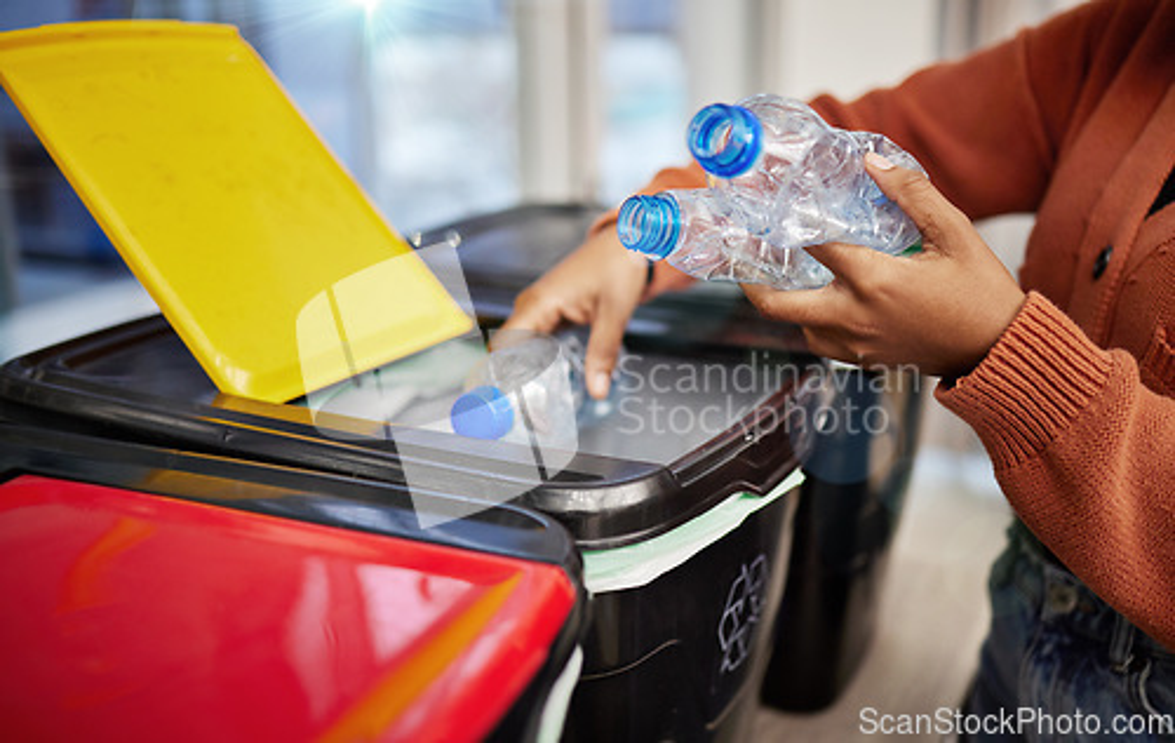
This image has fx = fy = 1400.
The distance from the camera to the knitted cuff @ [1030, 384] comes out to 79.5 centimeters.
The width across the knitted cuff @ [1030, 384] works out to 8.3 centimeters.
